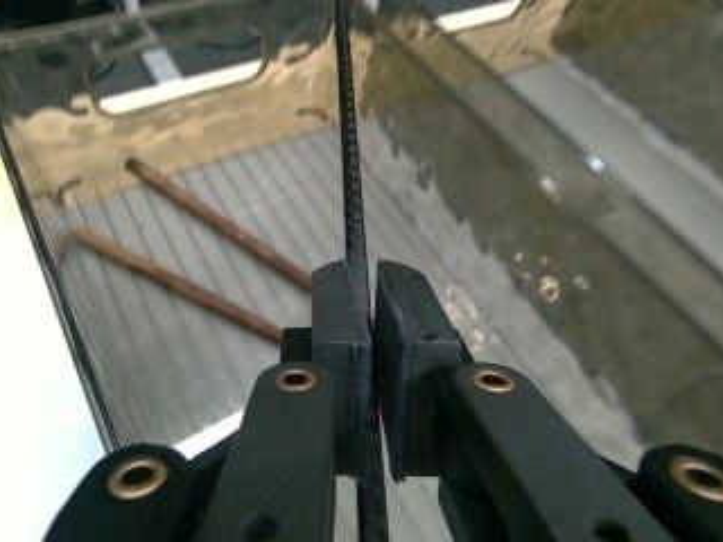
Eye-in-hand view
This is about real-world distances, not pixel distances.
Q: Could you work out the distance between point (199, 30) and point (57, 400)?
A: About 6.5 inches
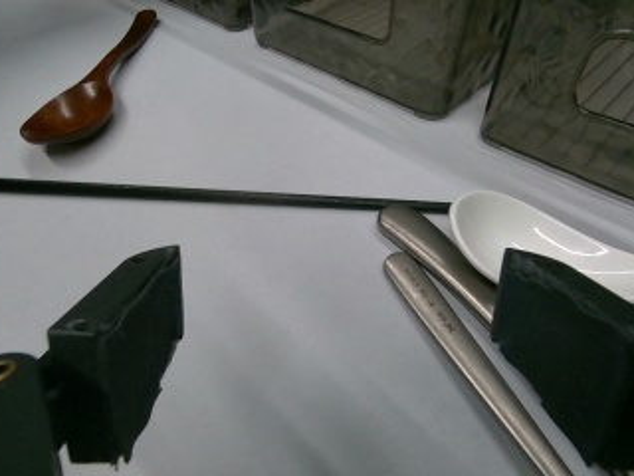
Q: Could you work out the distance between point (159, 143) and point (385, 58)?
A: About 5.0 inches
